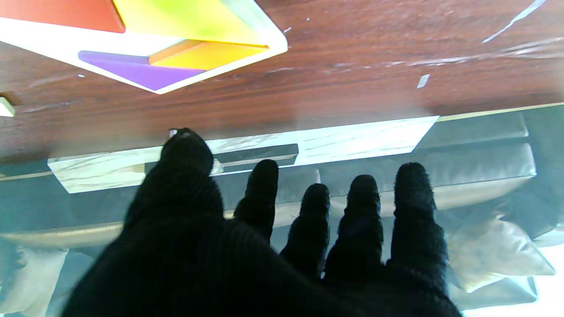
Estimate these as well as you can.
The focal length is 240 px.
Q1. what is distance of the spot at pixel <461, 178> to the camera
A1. 51.3 cm

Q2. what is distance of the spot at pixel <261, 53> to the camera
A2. 20.7 cm

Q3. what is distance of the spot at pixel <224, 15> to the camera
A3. 16.2 cm

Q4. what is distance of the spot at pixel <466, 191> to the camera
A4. 50.7 cm

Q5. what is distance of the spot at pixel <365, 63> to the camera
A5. 26.0 cm

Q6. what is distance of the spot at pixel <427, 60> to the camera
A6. 26.3 cm

